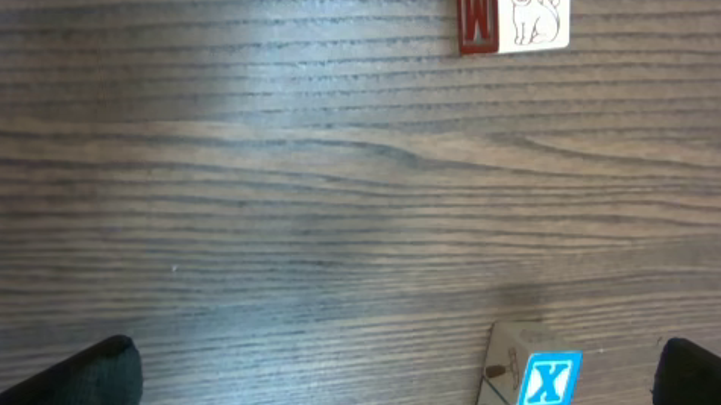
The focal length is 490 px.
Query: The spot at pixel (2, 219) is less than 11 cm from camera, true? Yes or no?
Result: no
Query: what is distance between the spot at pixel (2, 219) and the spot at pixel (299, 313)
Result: 108 mm
